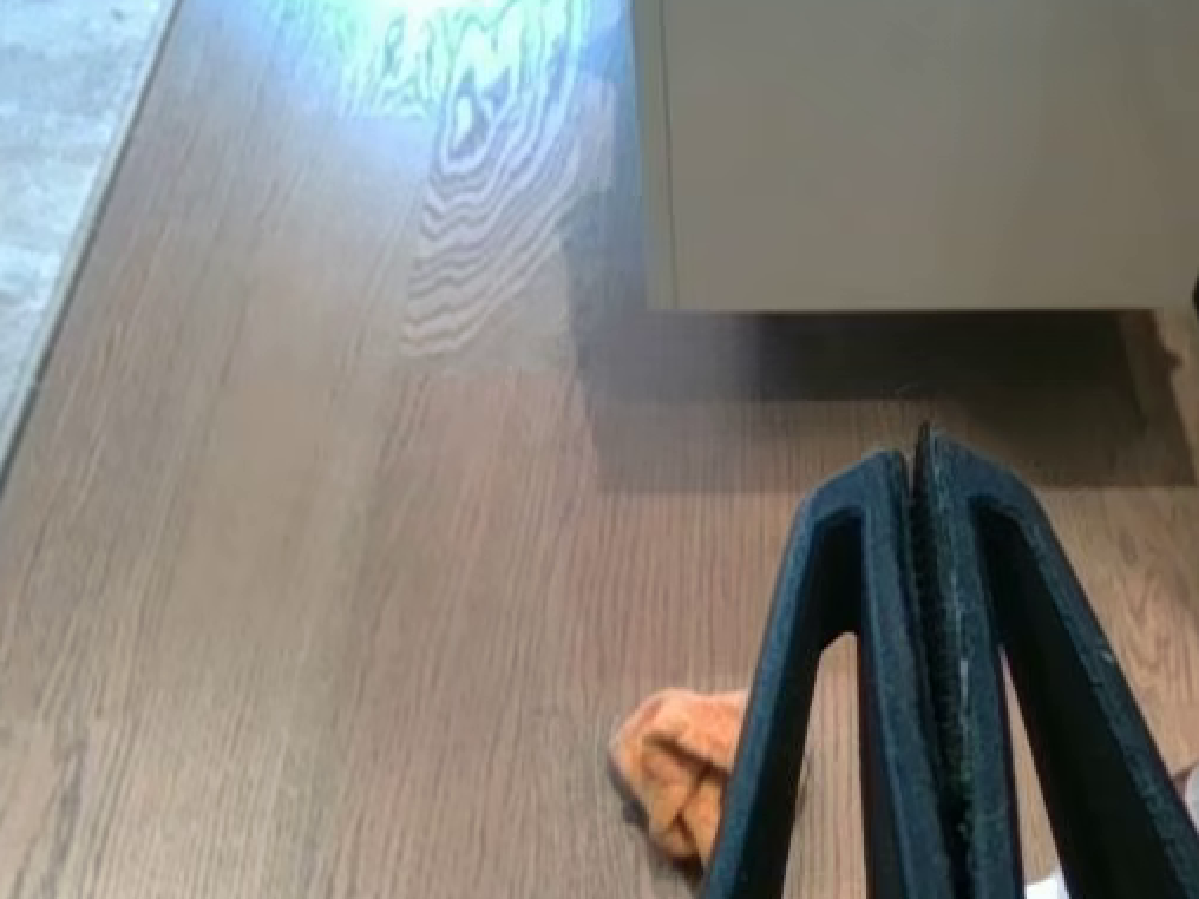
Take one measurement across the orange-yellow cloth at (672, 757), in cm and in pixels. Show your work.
Physical size ≈ 9.4 cm
Endpoints: (658, 847), (683, 689)
Apparent size = √((683 − 658)² + (847 − 689)²) = 160 px
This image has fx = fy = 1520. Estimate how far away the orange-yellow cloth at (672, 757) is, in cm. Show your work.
Distance = focal length × physical size ÷ apparent size = 1520 × 9.4 ÷ 160 = 89.3 cm
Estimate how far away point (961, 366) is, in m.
1.19
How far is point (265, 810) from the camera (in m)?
0.93
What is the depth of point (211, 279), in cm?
121.7
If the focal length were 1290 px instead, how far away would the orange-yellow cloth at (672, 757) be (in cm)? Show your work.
Distance = focal length × physical size ÷ apparent size = 1290 × 9.4 ÷ 160 = 75.8 cm
